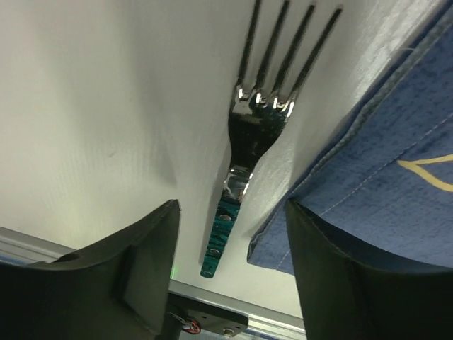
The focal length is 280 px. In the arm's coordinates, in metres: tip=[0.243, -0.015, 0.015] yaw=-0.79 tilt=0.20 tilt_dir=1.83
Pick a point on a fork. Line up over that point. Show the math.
Fork: pixel (255, 120)
Where the gripper would land: (231, 206)
Offset right in the image ≈ 0.010 m
Offset up in the image ≈ 0.054 m
Image right, in the arm's axes = (cos(yaw), sin(yaw)) = (cos(-0.79), sin(-0.79)) = (0.704, -0.710)
Image up, in the arm's axes = (-sin(yaw), cos(yaw)) = (0.710, 0.704)
Move = offset right × image right + offset up × image up = 0.010 × (0.704, -0.710) + 0.054 × (0.710, 0.704) = (0.045, 0.031) m
Target = tip + move = (0.243, -0.015) + (0.045, 0.031) = (0.288, 0.016) m
Length of the move = √(0.045² + 0.031²) = 0.055 m
Lined up before moving (within 0.02 m)? 0.055 ≥ 0.02, so no
